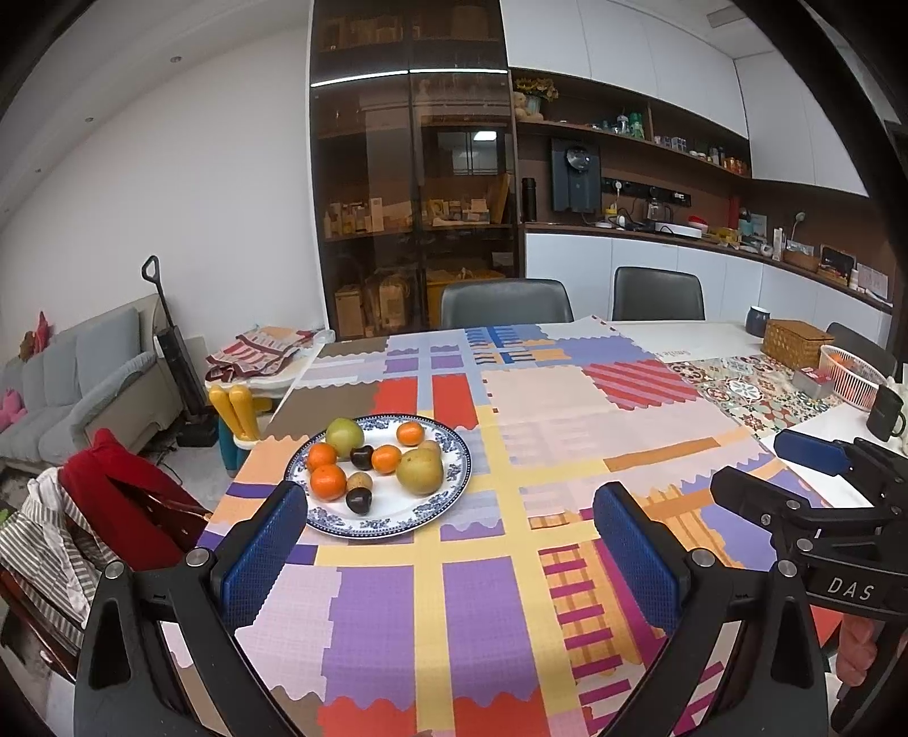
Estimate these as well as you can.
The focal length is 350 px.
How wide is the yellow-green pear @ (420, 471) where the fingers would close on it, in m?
0.047 metres.
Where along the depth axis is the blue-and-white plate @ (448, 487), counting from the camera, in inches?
13.9 inches.
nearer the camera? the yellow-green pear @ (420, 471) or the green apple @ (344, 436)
The yellow-green pear.
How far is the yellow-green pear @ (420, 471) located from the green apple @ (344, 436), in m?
0.118 metres.
